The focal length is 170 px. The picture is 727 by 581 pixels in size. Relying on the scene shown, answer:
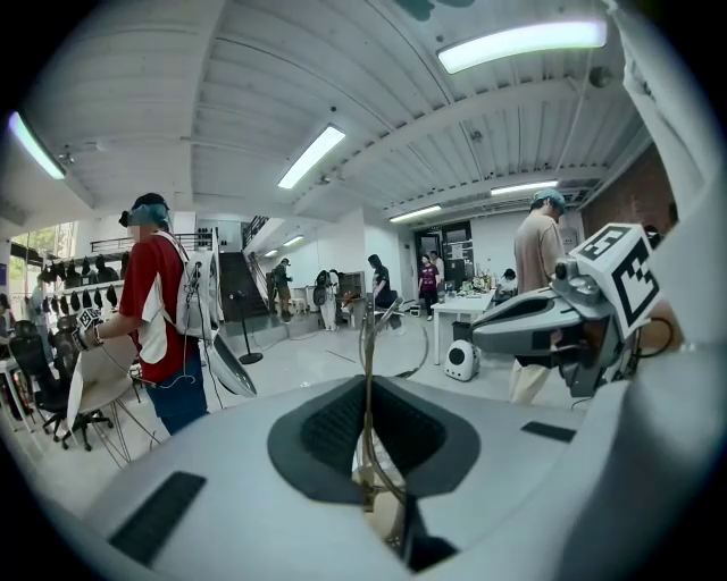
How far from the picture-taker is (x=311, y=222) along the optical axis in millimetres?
4165

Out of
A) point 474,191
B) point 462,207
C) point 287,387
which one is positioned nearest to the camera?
point 287,387

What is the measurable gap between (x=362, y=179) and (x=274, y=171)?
1.46 metres

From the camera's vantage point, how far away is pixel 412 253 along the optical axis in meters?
5.20

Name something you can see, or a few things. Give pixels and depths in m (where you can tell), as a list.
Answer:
- red shirt [153, 301]
- white work table [477, 305]: 1.652 m

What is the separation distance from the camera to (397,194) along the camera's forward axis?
327.7cm

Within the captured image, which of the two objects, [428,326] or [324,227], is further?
[324,227]

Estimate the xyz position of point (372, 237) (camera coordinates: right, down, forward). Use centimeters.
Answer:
(26.1, -122.4, 385.2)

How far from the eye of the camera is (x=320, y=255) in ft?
15.45

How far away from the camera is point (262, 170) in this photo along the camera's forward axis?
2.04m

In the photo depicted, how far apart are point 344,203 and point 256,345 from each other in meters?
3.46

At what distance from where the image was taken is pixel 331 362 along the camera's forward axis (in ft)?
7.50

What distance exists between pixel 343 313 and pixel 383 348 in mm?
1638

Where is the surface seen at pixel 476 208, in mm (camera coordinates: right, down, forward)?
(2891, -2059, 3553)

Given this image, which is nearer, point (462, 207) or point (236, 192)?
point (236, 192)

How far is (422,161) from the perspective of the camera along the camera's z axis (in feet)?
7.12

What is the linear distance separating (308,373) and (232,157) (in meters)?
3.01

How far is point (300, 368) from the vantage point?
2.14m
